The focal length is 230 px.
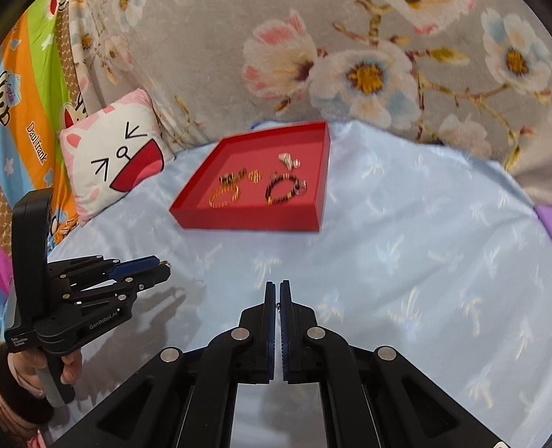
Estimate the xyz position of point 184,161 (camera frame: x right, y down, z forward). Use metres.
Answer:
(-0.248, -0.172, 0.565)

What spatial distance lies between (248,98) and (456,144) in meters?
0.47

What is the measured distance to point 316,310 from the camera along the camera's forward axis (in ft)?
0.73

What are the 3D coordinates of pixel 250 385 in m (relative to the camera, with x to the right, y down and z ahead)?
(-0.024, 0.150, 0.171)

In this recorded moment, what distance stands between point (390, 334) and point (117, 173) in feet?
2.32

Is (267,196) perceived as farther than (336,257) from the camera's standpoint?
Yes

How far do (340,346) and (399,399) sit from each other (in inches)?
1.16

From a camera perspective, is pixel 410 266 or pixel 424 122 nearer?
pixel 410 266

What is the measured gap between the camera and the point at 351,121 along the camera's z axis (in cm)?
41.1

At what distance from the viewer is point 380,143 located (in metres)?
0.36

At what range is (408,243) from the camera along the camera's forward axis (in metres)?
0.25

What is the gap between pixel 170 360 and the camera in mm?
59

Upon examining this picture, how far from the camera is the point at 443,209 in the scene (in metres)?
0.26

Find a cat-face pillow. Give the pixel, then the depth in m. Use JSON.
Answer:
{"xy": [120, 160], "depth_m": 0.517}

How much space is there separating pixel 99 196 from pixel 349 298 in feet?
2.22

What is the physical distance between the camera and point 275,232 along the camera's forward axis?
322 mm

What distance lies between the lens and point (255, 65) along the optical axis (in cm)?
38.6
